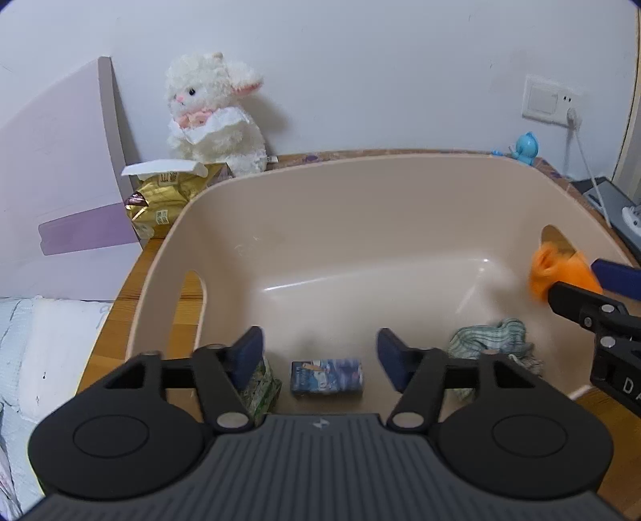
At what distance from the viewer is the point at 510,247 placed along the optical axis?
256mm

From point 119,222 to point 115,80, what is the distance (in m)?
0.290

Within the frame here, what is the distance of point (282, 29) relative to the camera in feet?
1.223

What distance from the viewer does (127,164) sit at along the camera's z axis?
523 millimetres

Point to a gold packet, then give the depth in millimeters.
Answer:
[168, 196], 352 millimeters

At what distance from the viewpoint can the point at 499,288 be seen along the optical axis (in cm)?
26.2

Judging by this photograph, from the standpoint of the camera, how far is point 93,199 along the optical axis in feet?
1.536

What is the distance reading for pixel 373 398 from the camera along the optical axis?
203mm

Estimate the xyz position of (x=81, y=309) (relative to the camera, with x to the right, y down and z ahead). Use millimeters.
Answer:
(-653, 132, 618)

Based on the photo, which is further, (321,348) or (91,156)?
(91,156)

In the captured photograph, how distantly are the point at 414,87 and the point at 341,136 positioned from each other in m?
0.161

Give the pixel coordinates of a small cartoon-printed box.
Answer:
(327, 378)

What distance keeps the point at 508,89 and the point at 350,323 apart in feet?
1.722

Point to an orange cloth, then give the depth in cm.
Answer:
(557, 273), 12.7 cm

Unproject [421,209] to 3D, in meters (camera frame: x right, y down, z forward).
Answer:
(0.090, -0.046, 0.256)

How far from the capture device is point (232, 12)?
34.4 centimetres

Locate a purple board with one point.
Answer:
(60,180)

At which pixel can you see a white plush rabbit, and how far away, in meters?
[212,116], 0.366 meters

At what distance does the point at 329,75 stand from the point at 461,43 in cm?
24.2

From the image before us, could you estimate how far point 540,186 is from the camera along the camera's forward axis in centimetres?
20.2

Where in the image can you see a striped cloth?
(496, 344)

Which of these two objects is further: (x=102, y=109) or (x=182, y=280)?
(x=102, y=109)

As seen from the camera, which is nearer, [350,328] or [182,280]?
[182,280]
